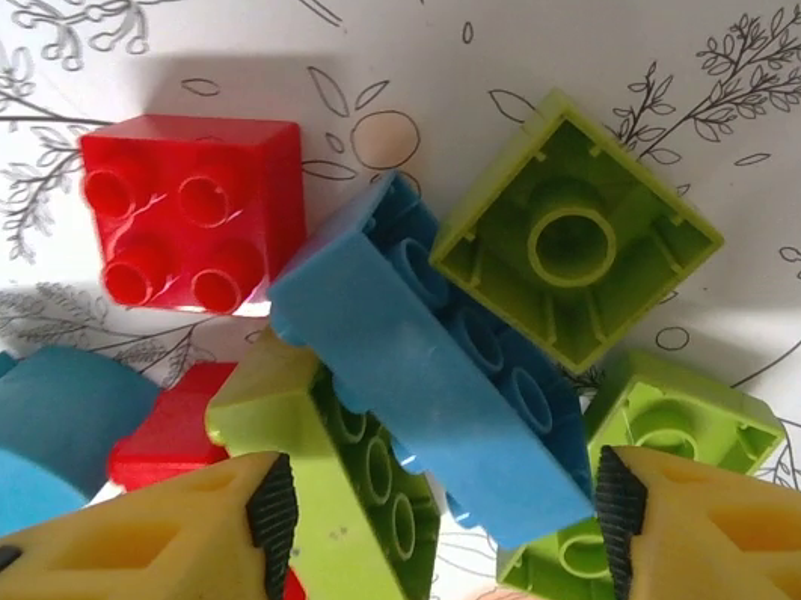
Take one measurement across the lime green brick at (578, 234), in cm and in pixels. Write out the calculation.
Physical span ≈ 3.1 cm
Edge pixels: (507, 320), (639, 164)
Span in pixels = √((639 - 507)² + (320 - 164)²) = 204 px
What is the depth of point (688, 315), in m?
0.116
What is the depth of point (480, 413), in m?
0.091
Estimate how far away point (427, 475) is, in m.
0.139
